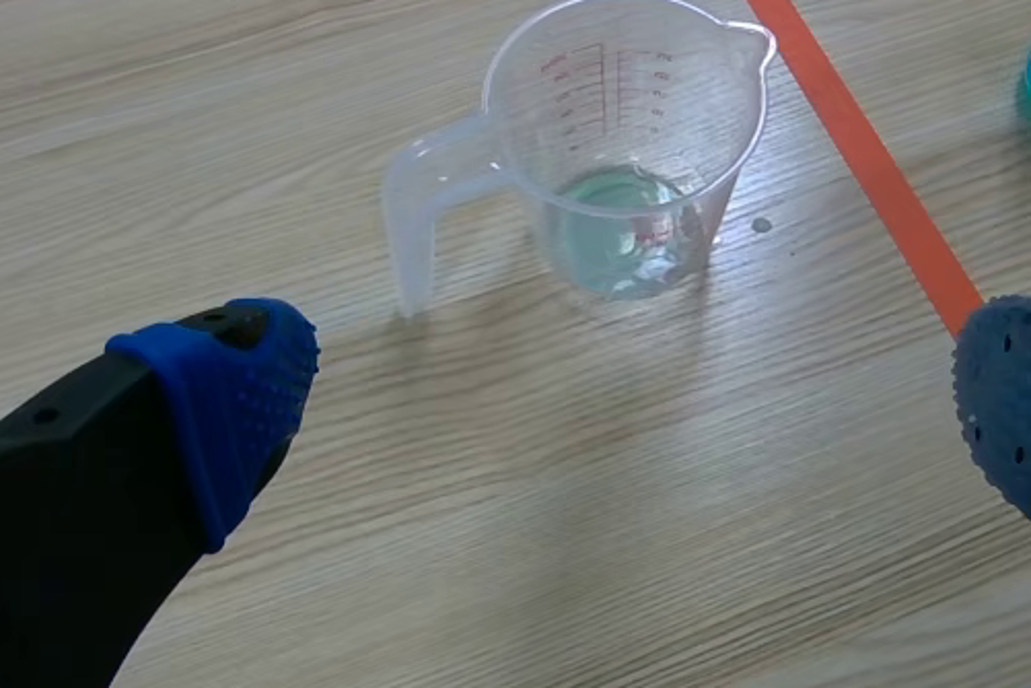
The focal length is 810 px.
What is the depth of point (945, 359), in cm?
31.2
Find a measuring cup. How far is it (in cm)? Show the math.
Pixel: (618, 118)
Edge pixels: (570, 1), (591, 291)
Apparent size = sqrt((591 - 570)^2 + (291 - 1)^2) = 291 px
Actual size: about 11.0 cm
Depth = focal length * actual size / apparent size = 810 * 11.0 / 291 = 30.6 cm
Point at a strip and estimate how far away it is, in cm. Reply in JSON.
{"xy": [933, 262], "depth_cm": 33.0}
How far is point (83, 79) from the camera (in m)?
0.390
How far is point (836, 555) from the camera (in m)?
0.285
